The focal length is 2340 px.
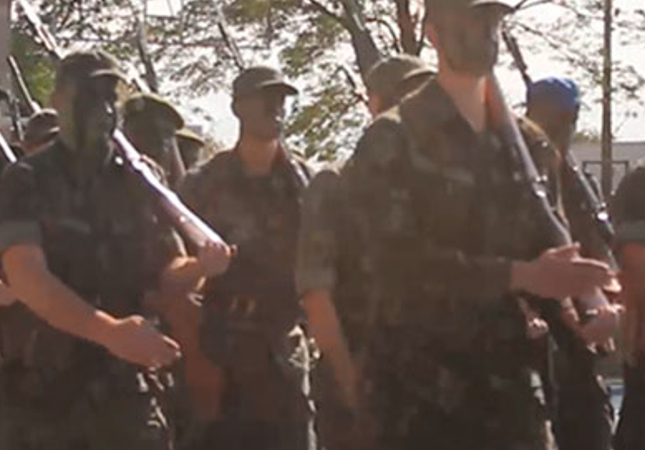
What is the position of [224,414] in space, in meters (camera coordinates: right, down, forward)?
(-0.32, 0.62, 7.71)

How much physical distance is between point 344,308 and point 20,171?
101 cm

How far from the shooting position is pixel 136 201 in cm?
638

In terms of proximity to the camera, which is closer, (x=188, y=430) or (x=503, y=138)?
(x=503, y=138)

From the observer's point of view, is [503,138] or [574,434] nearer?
[503,138]

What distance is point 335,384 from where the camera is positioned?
5846 mm

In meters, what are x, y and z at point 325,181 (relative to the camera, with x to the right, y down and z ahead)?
(0.01, -0.11, 6.05)

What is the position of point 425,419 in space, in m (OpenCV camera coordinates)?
(0.24, 0.46, 5.50)

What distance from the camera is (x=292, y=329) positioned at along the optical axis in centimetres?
767

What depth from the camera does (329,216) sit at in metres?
5.76

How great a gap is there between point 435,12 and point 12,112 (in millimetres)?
8237

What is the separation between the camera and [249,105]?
24.7ft

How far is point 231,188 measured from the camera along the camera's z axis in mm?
7584

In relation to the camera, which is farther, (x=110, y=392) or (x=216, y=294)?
(x=216, y=294)

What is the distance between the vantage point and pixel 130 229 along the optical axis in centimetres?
631

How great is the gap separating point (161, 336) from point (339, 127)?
22793 mm

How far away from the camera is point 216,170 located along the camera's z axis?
7636 millimetres

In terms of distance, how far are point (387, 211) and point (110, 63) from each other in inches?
50.0

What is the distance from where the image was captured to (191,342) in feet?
24.5

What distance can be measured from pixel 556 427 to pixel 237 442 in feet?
3.81

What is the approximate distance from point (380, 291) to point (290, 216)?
6.70 ft
